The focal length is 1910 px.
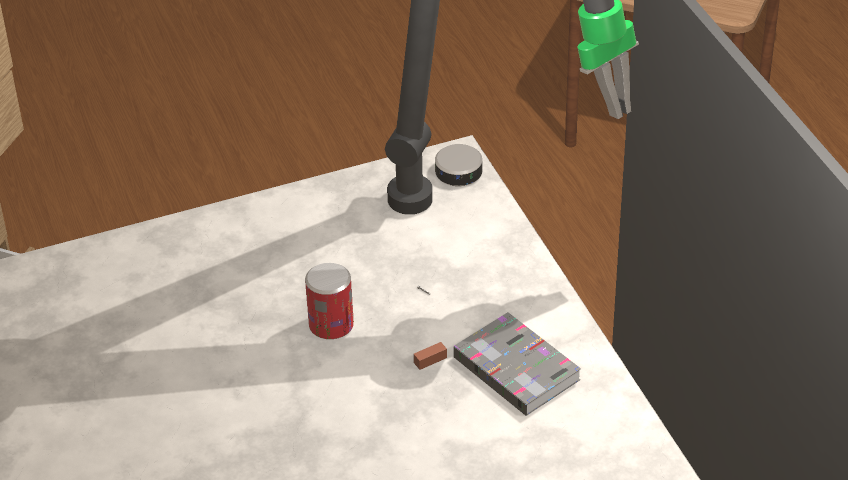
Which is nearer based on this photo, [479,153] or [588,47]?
[588,47]

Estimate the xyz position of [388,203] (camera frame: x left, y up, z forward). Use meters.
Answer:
(0.063, 0.064, 3.373)

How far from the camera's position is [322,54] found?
4948 mm

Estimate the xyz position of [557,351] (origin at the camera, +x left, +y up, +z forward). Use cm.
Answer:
(-21.4, -17.8, 306.4)

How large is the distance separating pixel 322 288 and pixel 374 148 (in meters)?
1.62

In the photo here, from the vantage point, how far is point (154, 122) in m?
4.75

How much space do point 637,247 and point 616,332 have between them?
0.30 metres

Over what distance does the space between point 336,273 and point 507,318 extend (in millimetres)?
289

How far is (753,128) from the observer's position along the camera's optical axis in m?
3.15

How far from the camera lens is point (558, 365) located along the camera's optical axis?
304.1 cm

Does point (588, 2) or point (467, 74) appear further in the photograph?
point (467, 74)

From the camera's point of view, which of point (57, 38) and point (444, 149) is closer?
point (444, 149)

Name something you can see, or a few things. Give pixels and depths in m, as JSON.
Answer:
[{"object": "can", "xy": [329, 300], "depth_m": 3.067}]

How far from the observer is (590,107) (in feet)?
15.62

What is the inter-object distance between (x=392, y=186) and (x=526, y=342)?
442 millimetres

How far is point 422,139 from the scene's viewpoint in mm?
3278

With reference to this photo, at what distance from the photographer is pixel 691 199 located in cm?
346.7

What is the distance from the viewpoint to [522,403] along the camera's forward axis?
2987 millimetres
